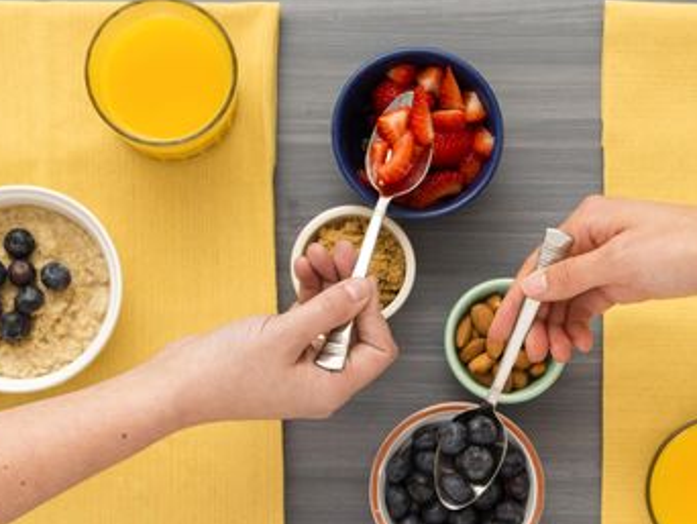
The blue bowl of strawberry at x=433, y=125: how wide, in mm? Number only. 118
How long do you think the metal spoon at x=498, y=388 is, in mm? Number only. 192
